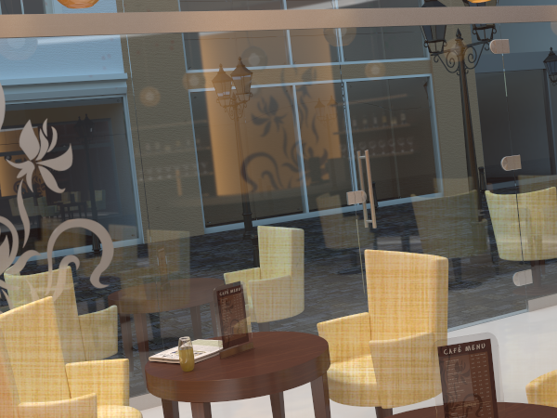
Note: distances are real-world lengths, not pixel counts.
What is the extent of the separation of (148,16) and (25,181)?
1376mm

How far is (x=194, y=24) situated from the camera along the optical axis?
224 inches

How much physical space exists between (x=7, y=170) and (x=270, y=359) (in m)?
2.35

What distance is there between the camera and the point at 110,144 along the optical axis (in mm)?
5443

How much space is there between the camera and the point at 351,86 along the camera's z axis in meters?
6.28

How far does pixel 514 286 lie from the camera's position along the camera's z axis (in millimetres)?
7043

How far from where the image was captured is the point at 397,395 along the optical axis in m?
3.90

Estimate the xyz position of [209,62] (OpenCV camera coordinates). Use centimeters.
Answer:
(-48, -102, 575)

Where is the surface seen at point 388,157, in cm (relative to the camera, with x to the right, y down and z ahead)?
(87, -41, 644)

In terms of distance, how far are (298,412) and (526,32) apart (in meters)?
3.99

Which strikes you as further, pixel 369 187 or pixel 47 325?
pixel 369 187

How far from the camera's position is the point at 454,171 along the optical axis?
6.74 metres

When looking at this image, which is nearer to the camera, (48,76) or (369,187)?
(48,76)

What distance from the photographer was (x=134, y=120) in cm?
551

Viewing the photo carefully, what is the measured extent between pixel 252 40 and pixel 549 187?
10.1ft

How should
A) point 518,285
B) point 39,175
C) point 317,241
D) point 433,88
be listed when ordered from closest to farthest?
1. point 39,175
2. point 317,241
3. point 433,88
4. point 518,285

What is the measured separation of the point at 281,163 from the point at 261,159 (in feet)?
0.55

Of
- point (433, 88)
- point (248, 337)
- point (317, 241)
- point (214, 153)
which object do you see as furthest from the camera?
point (433, 88)

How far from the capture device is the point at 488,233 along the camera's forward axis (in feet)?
22.7

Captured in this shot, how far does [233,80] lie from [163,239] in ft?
4.03

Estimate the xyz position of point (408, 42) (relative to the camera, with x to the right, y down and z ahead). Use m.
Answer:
(1.03, -1.33, 6.52)

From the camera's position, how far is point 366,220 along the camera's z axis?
20.8ft

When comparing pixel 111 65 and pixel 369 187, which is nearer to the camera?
pixel 111 65
